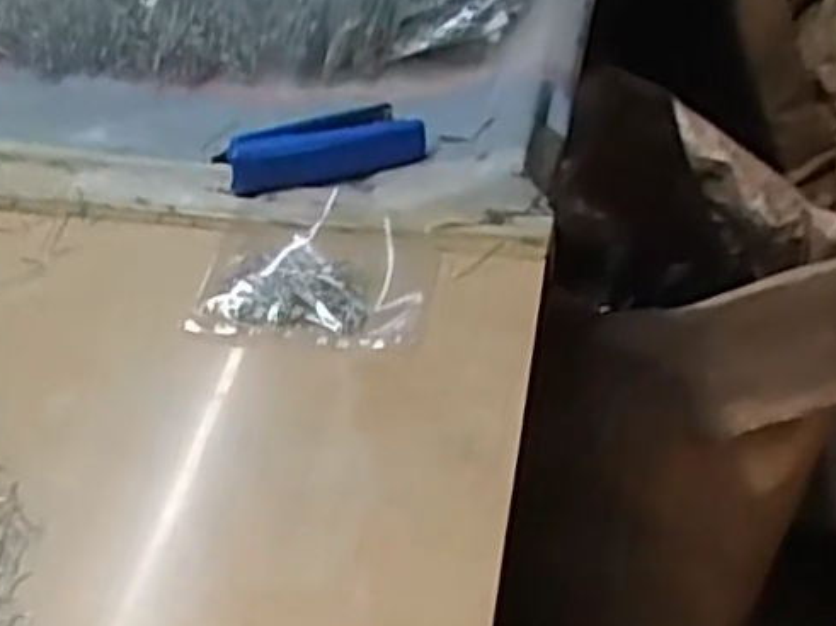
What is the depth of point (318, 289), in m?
0.49
